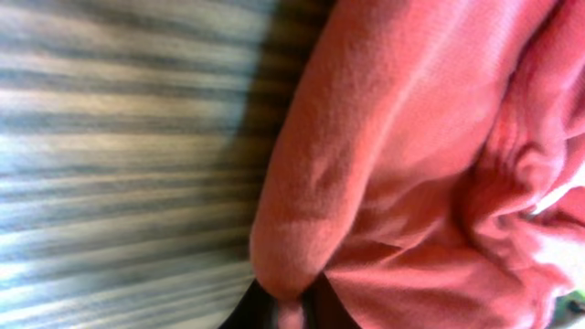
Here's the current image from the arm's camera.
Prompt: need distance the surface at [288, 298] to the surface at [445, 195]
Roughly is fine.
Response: Around 7 cm

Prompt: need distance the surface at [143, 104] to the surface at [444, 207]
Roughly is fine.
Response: Around 11 cm

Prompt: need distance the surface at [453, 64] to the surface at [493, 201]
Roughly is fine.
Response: Around 6 cm

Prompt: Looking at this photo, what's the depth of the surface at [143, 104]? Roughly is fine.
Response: Around 5 cm

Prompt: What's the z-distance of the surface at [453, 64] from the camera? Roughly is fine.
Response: Around 7 cm

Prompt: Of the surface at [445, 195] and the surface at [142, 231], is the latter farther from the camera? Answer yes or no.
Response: No

